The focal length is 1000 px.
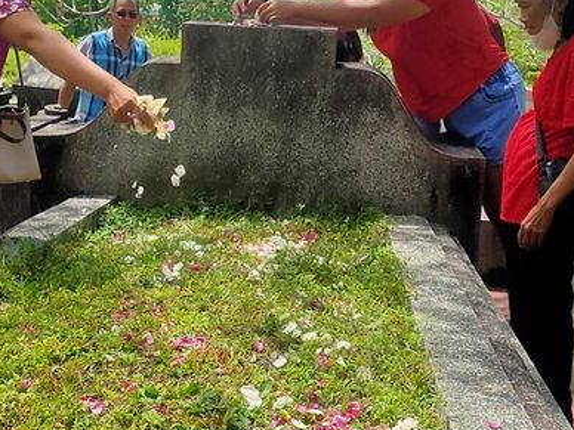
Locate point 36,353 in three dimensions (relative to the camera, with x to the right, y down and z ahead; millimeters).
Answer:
(-700, 389, 2796)

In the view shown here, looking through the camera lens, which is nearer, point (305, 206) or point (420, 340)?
point (420, 340)

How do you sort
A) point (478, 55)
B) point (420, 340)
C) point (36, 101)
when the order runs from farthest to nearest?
point (36, 101) > point (478, 55) > point (420, 340)

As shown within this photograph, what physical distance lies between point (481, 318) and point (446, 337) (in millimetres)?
351

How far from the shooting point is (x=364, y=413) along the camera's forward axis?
2507 millimetres

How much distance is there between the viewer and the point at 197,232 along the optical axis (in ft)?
14.6

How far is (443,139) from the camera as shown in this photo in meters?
5.05

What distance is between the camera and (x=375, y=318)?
10.5 feet

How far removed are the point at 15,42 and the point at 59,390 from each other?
3.82ft

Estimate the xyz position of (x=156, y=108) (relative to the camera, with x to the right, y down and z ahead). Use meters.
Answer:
(-0.39, -0.32, 3.02)

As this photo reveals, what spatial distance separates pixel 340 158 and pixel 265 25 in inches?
29.4

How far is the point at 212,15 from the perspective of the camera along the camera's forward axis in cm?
4097

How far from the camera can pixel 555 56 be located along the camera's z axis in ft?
11.3

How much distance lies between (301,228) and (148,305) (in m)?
1.40

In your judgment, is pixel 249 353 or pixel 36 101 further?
pixel 36 101

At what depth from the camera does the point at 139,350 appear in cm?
291

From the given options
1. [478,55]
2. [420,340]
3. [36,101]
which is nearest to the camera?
[420,340]

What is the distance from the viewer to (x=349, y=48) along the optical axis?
5.18m

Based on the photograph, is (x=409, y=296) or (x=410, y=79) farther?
(x=410, y=79)

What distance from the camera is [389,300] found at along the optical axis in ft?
11.1

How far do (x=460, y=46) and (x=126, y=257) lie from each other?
6.04 feet

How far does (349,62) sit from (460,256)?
137 centimetres

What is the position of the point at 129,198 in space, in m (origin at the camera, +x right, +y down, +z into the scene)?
(-0.80, -0.08, 5.08)
